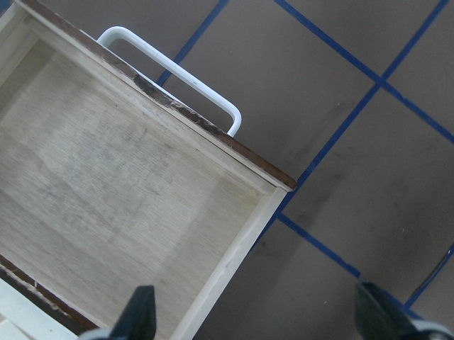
To aim the TCP right at the white bar handle at (117, 32), is that up or down in the image? -> Up
Forward distance along the gripper's axis, fingertips to the white bar handle at (117, 32)? -> 7.1 inches
Is the white bar handle at (117, 32) rightward of where the gripper currently is? -> No
